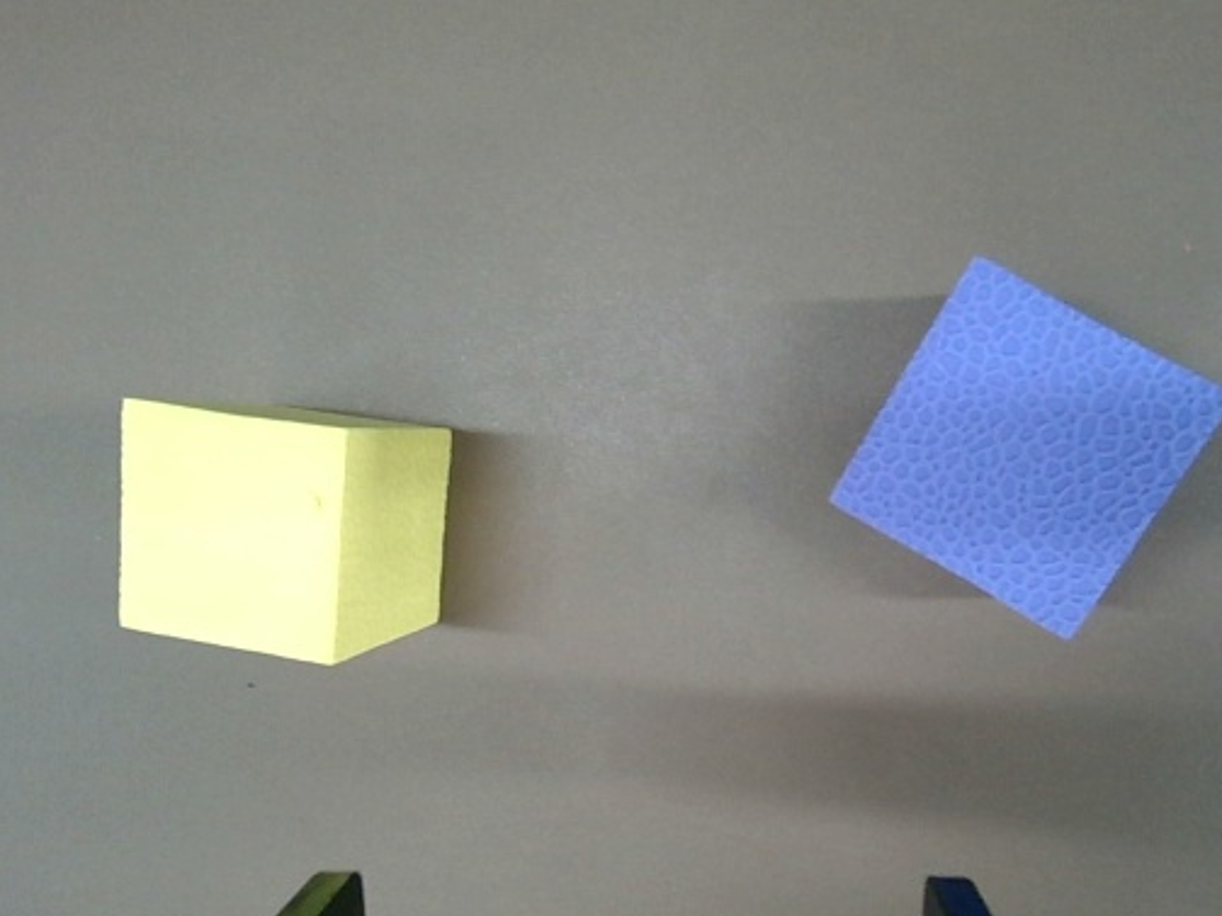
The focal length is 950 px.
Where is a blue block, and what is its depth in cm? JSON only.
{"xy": [1031, 440], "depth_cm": 19.5}
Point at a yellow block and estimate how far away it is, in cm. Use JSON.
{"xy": [283, 528], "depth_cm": 23.0}
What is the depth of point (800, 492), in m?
0.264
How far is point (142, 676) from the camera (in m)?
0.313
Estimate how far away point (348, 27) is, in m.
0.268
